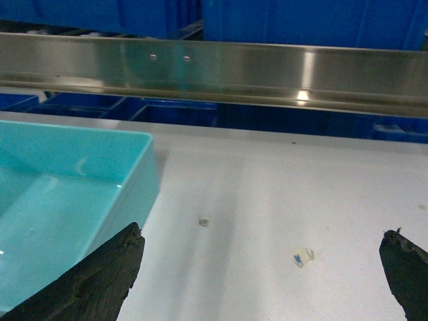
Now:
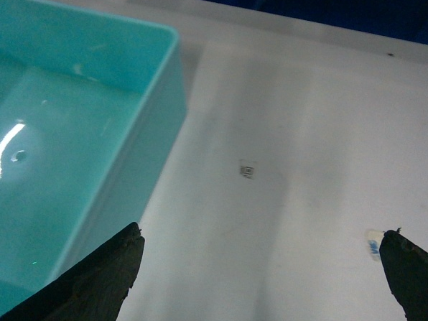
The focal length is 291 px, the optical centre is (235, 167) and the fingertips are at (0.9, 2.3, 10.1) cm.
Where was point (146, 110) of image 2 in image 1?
[129, 185]
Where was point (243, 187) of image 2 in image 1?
[202, 232]
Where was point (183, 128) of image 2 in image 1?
[156, 201]
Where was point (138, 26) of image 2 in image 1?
[122, 134]
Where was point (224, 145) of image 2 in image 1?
[186, 208]
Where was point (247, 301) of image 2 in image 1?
[210, 308]
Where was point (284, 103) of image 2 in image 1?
[226, 178]
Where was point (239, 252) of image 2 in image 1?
[202, 276]
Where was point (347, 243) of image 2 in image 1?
[279, 259]
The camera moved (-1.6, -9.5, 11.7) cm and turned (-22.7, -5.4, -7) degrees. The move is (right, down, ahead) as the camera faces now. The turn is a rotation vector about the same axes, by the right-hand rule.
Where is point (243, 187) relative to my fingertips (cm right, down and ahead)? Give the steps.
In image 1: (202, 232)
Lens distortion: small
Without the rotation = (202, 232) rotated by (22.7, 5.4, 7) degrees = (229, 112)
Parallax in y = 112 - 187 = -75 px
Pixels from centre = 112 - 167 = -55 px
Depth = (focal length * move down - pixels from centre * move ahead) / parallax = (291 * (-9.5) - (-55) * 11.7) / (-75) = (-2764.5 - (-643.5)) / (-75) = -2121 / (-75) = 28.3 cm
Right of the camera = (x - centre x) * depth / focal length = (243 - 235) * 28.3 / 291 = 0.8 cm
Down from the camera = (y - centre y) * depth / focal length = (187 - 167) * 28.3 / 291 = 1.9 cm
Offset = (right, down, depth) - fingertips = (0.8, 1.9, 28.3) - (0.9, 2.3, 10.1) = (-0.1, -0.4, 18.2) cm
Would the fingertips close on that exact spot? no
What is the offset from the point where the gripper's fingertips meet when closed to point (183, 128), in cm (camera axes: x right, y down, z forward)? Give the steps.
In image 1: (156, 201)
Lens distortion: small
Without the rotation = (156, 201) rotated by (22.7, 5.4, 7) degrees = (186, 75)
Parallax in y = 75 - 128 = -53 px
Pixels from centre = 75 - 167 = -92 px
Depth = (focal length * move down - pixels from centre * move ahead) / parallax = (291 * (-9.5) - (-92) * 11.7) / (-53) = (-2764.5 - (-1076.4)) / (-53) = -1688.1 / (-53) = 31.9 cm
Right of the camera = (x - centre x) * depth / focal length = (183 - 235) * 31.9 / 291 = -5.7 cm
Down from the camera = (y - centre y) * depth / focal length = (128 - 167) * 31.9 / 291 = -4.3 cm
Offset = (right, down, depth) - fingertips = (-5.7, -4.3, 31.9) - (0.9, 2.3, 10.1) = (-6.6, -6.6, 21.8) cm
Would the fingertips close on that exact spot? no
